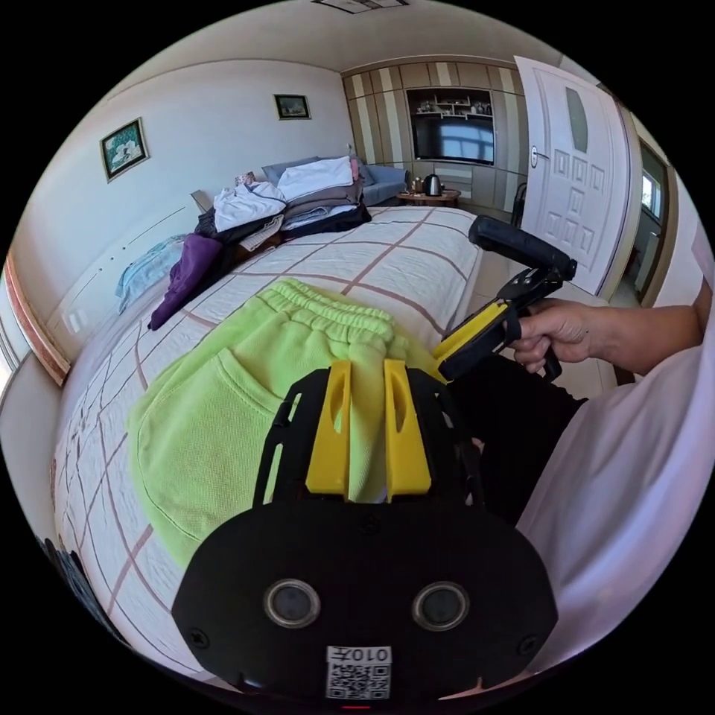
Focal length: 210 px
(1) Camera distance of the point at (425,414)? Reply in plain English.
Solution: 8.7 centimeters from the camera.
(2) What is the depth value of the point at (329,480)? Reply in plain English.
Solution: About 6.4 centimeters from the camera.
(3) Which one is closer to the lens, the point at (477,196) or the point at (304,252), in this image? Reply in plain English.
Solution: The point at (304,252) is the nearer one.
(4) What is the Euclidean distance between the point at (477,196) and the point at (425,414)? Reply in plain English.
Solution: I get 414.0 centimeters.
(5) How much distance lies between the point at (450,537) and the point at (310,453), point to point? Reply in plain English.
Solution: About 5.4 centimeters apart.
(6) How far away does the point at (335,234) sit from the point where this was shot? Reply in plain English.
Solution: Looks like 58.8 centimeters.
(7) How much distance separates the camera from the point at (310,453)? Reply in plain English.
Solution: 7.2 centimeters from the camera.
